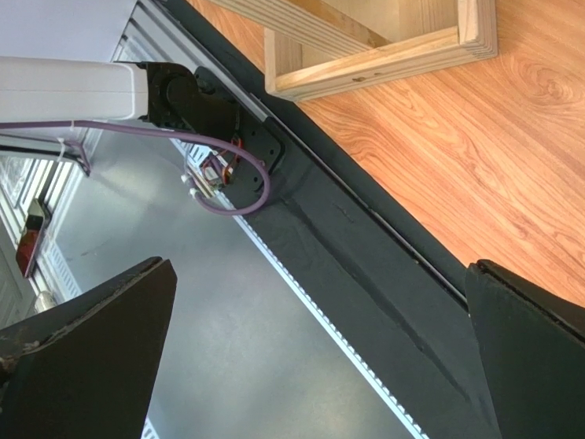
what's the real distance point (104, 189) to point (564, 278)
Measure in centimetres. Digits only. 69.8
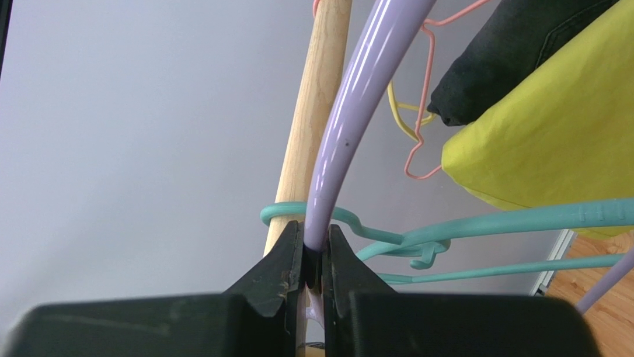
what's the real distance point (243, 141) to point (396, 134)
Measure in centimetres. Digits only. 26.0
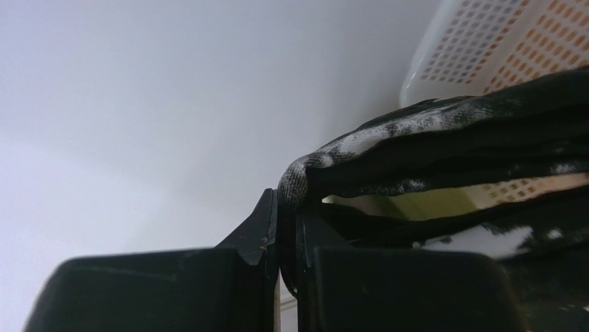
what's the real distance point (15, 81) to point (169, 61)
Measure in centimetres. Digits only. 12.9
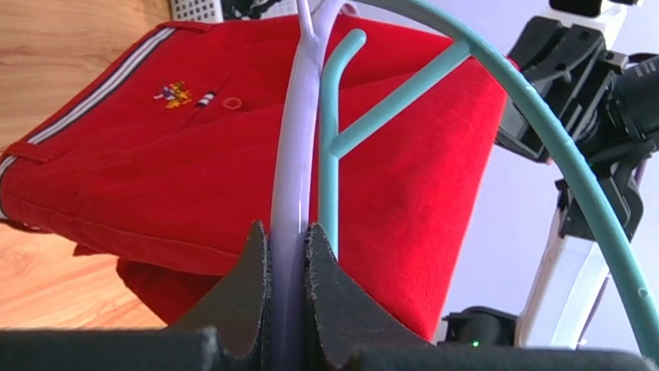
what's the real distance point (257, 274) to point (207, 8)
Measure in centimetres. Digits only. 62.2
